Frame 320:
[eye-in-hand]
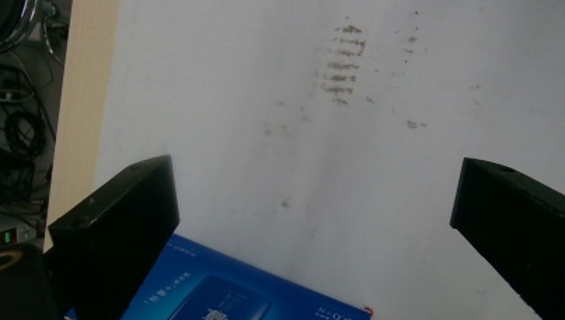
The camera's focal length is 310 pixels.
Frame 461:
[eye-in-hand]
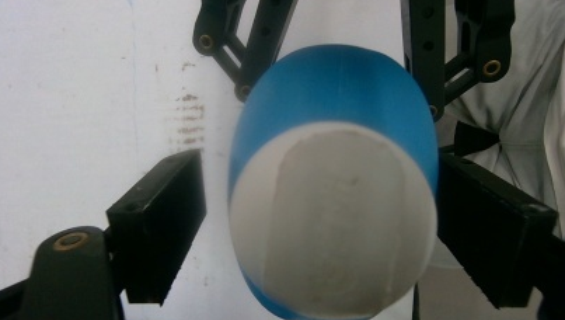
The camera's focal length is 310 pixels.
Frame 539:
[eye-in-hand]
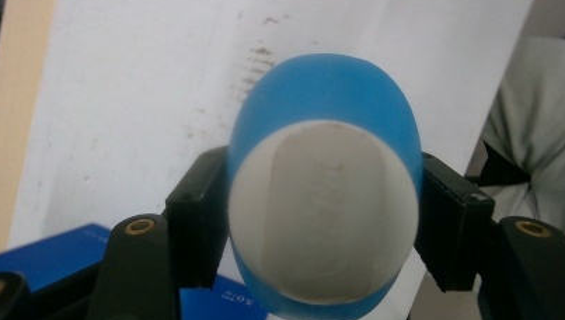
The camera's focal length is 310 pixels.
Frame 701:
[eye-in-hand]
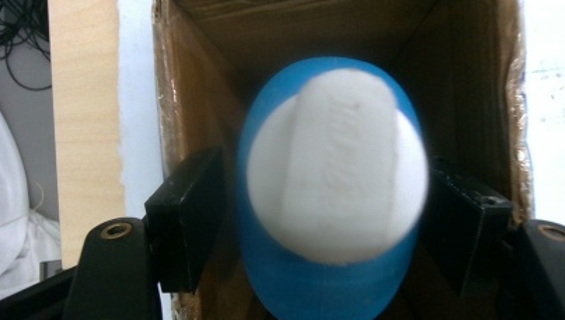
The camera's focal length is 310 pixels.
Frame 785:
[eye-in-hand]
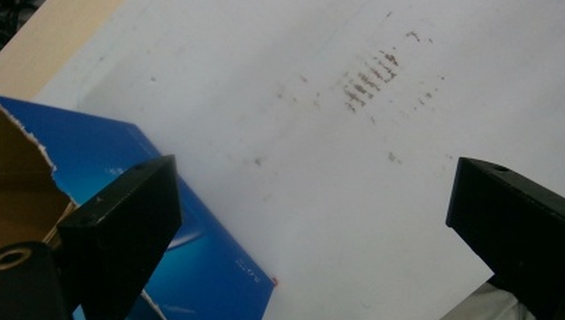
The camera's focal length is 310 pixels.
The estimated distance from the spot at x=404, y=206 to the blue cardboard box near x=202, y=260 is 0.210 meters.
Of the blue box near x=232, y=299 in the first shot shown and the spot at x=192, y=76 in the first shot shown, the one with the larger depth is the spot at x=192, y=76 in the first shot shown.
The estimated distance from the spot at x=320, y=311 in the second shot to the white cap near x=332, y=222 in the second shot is 0.020 meters.
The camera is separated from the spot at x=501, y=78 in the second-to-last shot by 0.081 meters.
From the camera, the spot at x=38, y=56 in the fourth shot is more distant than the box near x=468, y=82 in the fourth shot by 0.933 meters.
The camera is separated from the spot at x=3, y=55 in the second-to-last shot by 1.058 meters.
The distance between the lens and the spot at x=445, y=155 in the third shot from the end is 0.309 meters.
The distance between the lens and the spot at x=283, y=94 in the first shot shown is 0.303 meters.
